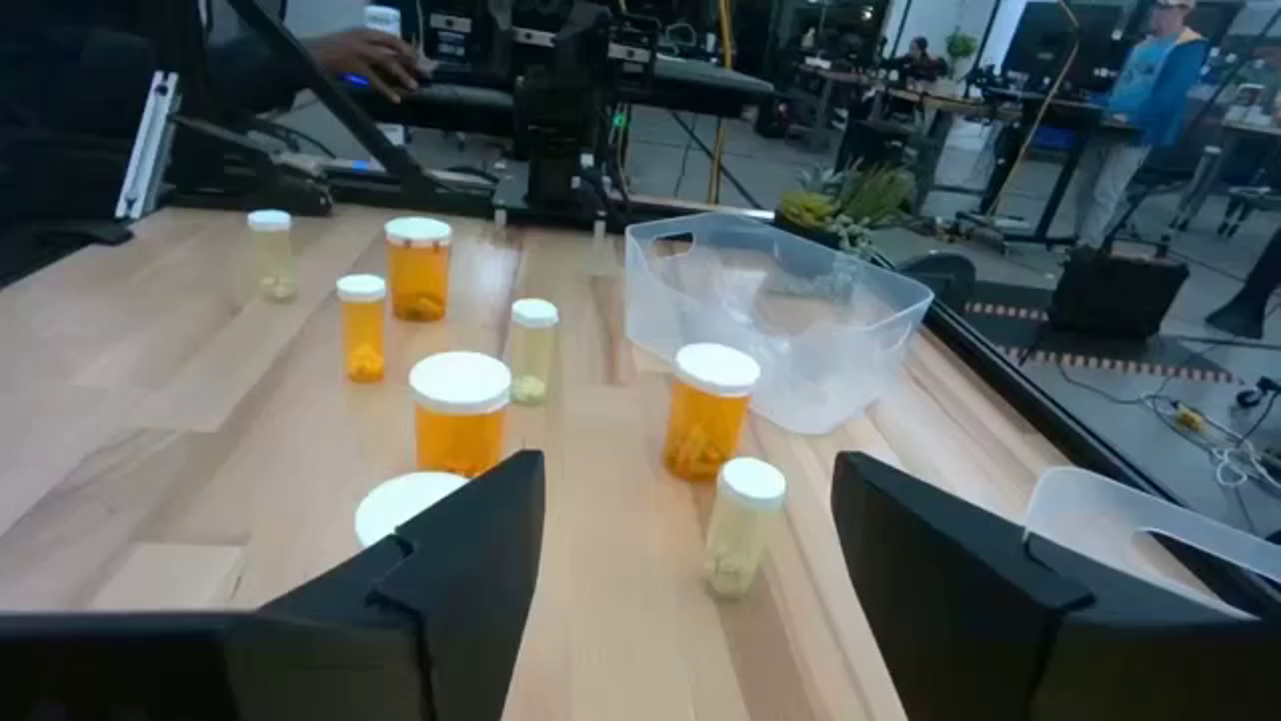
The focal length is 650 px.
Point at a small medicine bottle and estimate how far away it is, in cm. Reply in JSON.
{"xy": [717, 371], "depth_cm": 34.5}
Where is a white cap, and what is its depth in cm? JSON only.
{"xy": [461, 379], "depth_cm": 30.1}
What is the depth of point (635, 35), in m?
0.535
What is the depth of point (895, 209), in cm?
65.7
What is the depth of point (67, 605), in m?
0.249
